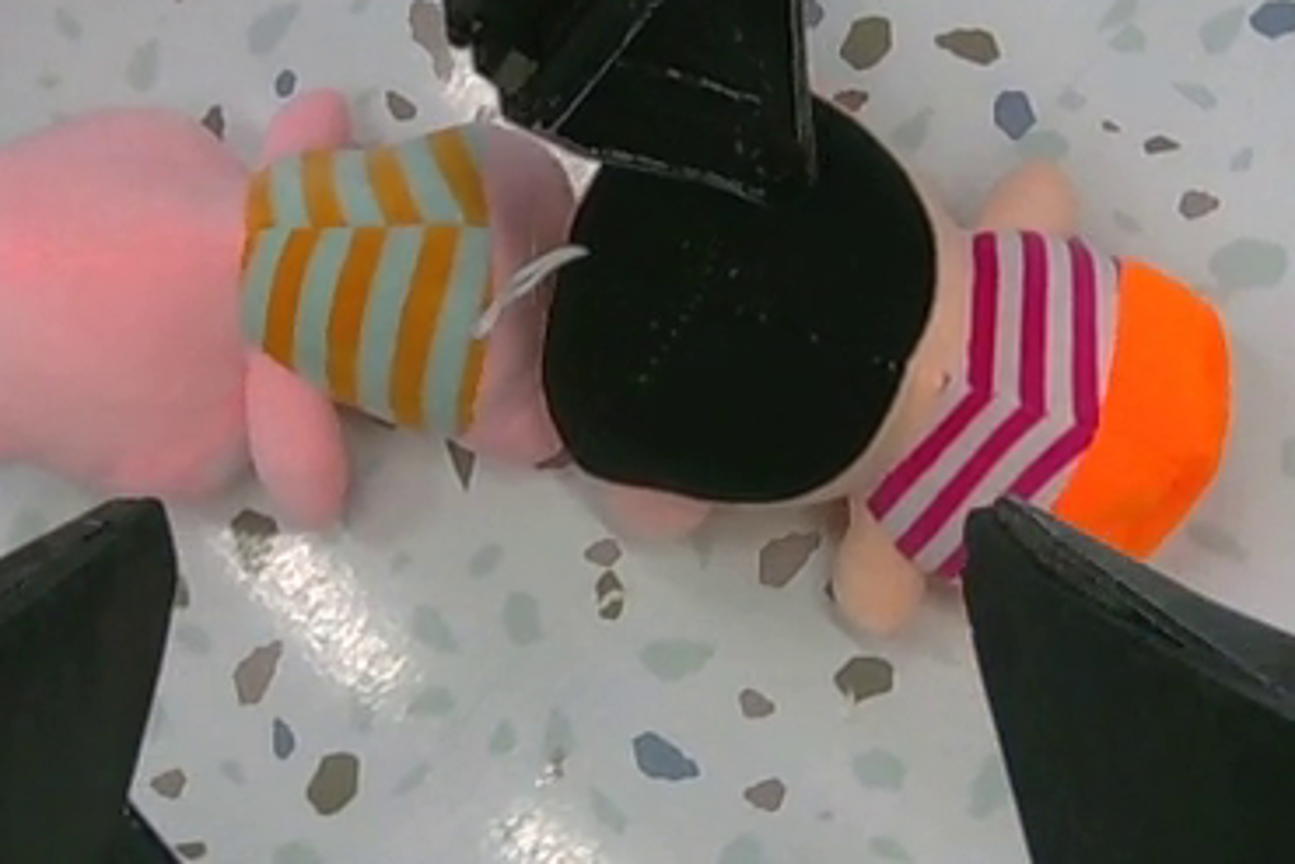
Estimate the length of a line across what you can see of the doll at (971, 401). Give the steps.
Physical span ≈ 16.3 cm
Edge pixels: (557, 287), (1215, 469)
Span in the image = √((1215 − 557)² + (469 − 287)²) = 683 px
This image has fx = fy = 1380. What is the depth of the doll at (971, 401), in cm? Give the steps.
Depth = focal length × physical span / span in the image = 1380 × 16.3 / 683 = 32.9 cm
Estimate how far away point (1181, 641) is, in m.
0.100
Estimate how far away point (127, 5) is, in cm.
47.7
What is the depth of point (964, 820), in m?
0.369
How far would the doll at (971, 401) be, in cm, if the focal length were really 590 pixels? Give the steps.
Depth = focal length × physical span / span in the image = 590 × 16.3 / 683 = 14.1 cm
